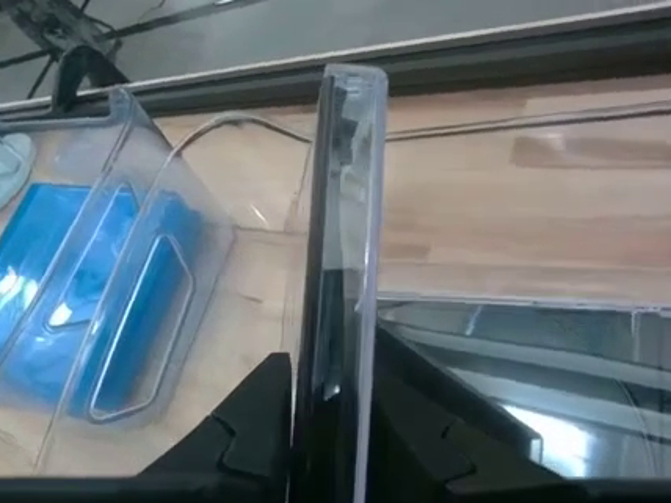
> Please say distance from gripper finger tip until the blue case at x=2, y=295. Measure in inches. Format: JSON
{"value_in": 12.3}
